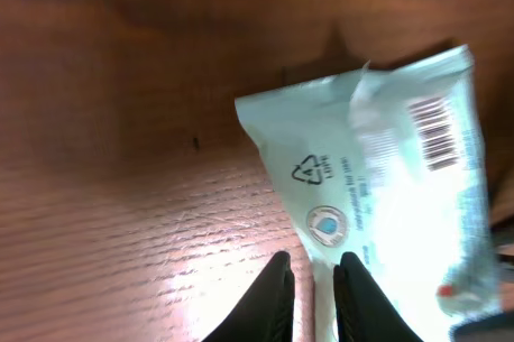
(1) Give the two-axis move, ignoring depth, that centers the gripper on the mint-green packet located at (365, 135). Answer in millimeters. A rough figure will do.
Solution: About 19 mm right and 20 mm up.
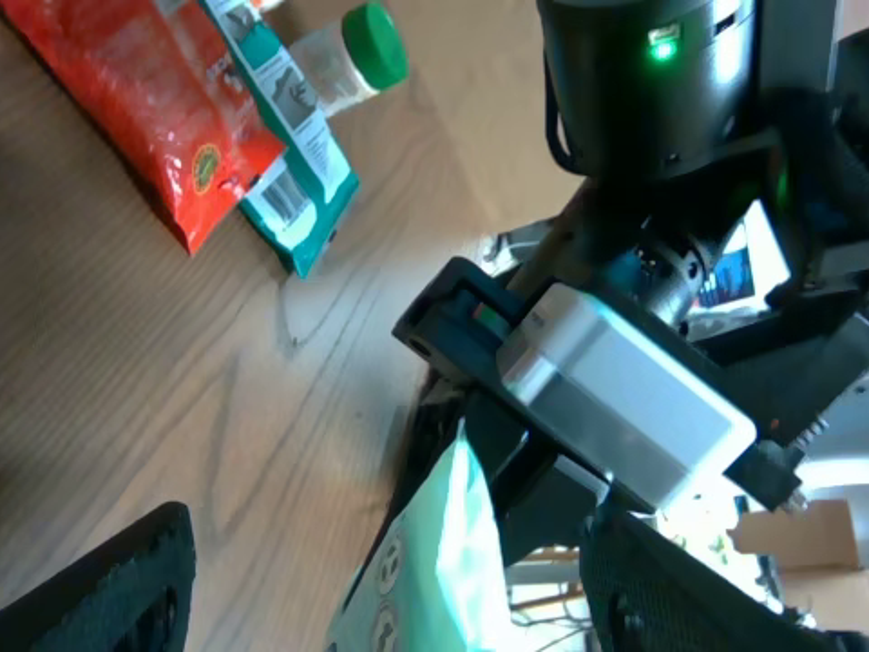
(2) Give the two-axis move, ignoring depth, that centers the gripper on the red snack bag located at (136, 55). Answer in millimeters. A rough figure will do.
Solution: About 123 mm left and 66 mm up.
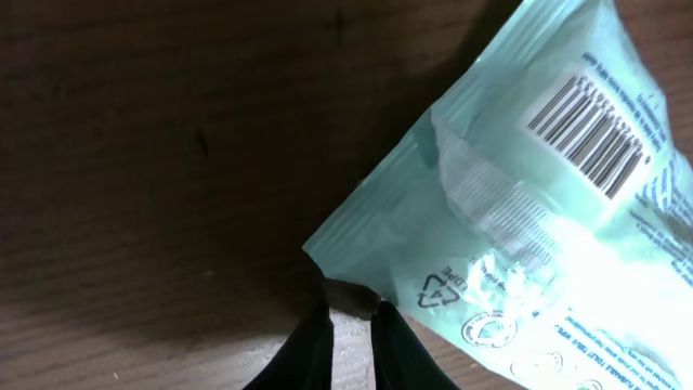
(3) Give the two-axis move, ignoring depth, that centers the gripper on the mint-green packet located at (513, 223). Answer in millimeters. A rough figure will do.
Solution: About 32 mm right and 38 mm up.
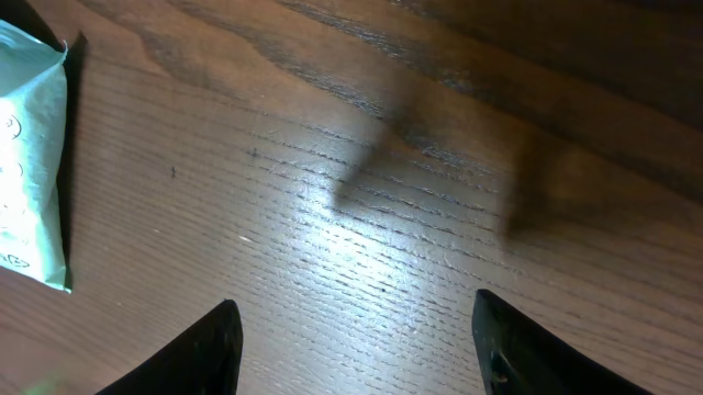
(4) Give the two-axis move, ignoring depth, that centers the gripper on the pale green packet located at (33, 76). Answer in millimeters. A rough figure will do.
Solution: About 111 mm left and 58 mm up.
